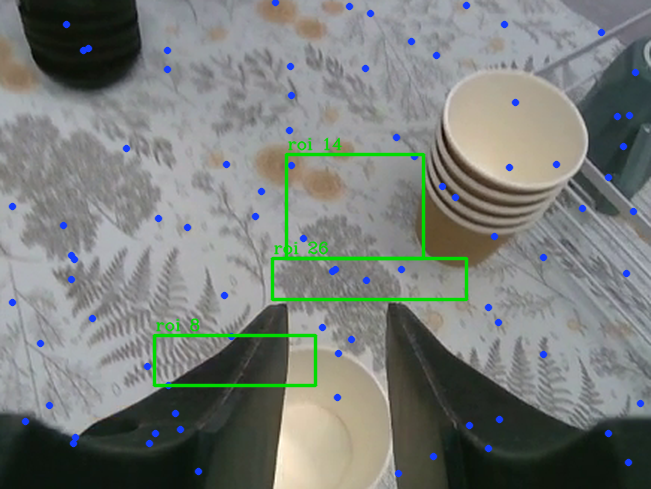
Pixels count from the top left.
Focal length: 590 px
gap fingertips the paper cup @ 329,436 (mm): 267
